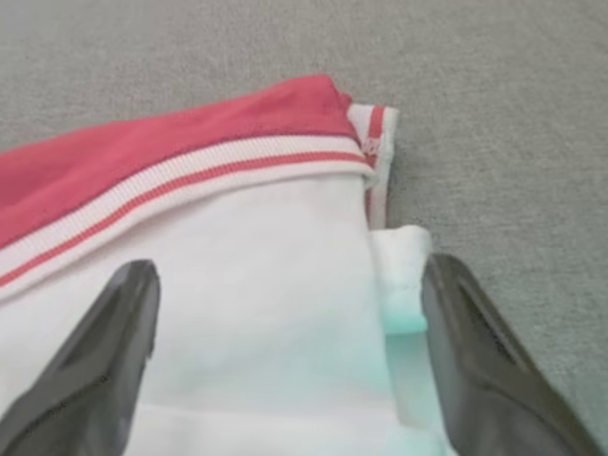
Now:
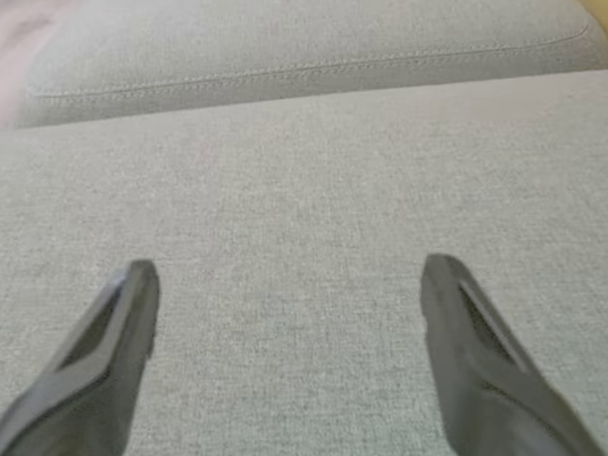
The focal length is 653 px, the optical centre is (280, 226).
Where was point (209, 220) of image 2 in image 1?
[107, 88]
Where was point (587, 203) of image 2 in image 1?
[549, 38]
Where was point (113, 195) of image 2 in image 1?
out of view
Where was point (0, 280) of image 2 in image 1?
out of view
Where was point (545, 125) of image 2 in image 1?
out of view
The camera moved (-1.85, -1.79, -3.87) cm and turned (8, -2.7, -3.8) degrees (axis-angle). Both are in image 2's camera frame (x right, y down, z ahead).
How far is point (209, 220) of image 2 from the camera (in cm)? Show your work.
Match in image 1: (107, 88)
Lens distortion: small
Without the rotation = (107, 88) rotated by (-8, 2.7, 3.8) degrees = (149, 172)
Disparity in x = 149 - 209 = -60 px
Pixels from centre = 149 - 280 = -131 px
Depth = (focal length * move right - pixels from centre * move ahead) / disparity = (653 * (-1.85) - (-131) * (-3.87)) / (-60) = (-1208.05 - 506.97) / (-60) = -1715.02 / (-60) = 28.6 cm
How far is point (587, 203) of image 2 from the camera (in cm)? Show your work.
Match in image 1: (549, 38)
Lens distortion: small
Without the rotation = (549, 38) rotated by (-8, 2.7, 3.8) degrees = (586, 149)
Disparity in y = 149 - 203 = -54 px
Pixels from centre = 149 - 226 = -77 px
Depth = (focal length * move down - pixels from centre * move ahead) / disparity = (653 * (-1.79) - (-77) * (-3.87)) / (-54) = (-1168.87 - 297.99) / (-54) = -1466.86 / (-54) = 27.2 cm
